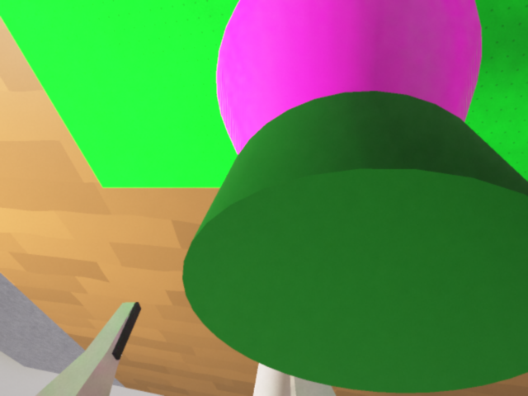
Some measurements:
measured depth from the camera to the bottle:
14 millimeters
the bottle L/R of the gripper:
right
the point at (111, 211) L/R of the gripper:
left
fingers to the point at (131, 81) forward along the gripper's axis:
159 millimeters
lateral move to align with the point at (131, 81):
85 millimeters to the left
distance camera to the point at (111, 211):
321 millimeters
